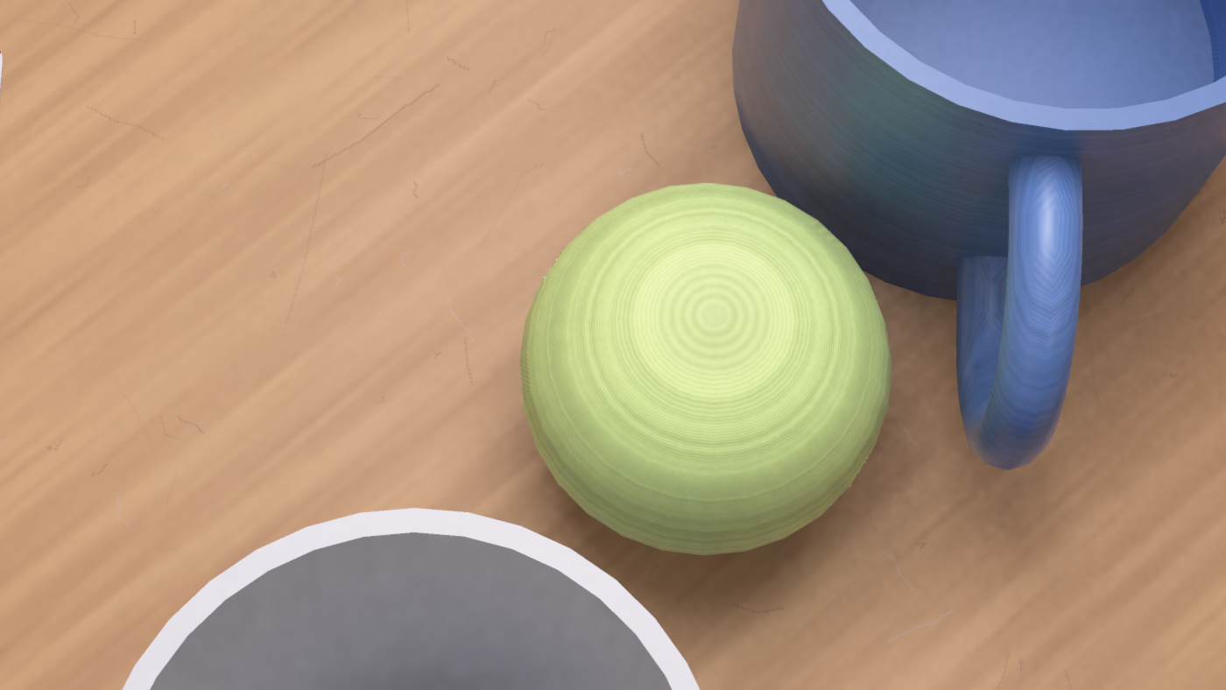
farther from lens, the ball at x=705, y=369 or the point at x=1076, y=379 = point at x=1076, y=379
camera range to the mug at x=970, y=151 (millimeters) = 304
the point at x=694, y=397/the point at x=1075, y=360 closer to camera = point at x=694, y=397
